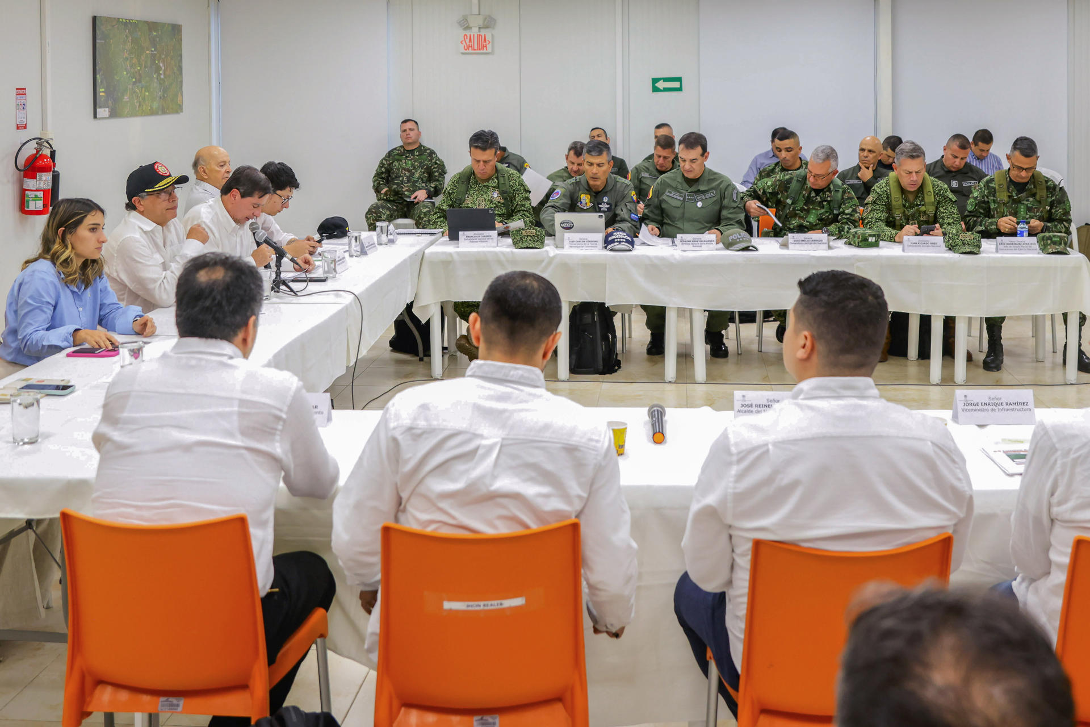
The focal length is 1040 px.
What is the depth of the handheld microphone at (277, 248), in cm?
472.7
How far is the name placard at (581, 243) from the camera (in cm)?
568.0
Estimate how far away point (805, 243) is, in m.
5.590
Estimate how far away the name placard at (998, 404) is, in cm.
262.5
